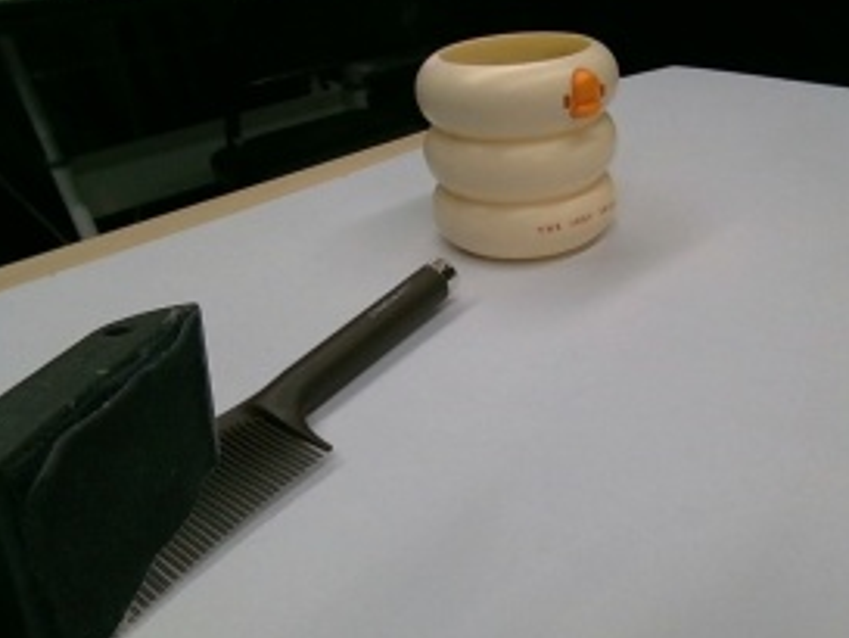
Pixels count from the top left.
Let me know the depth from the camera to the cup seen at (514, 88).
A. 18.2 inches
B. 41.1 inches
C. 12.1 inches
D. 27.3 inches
C
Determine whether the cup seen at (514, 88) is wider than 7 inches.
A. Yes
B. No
B
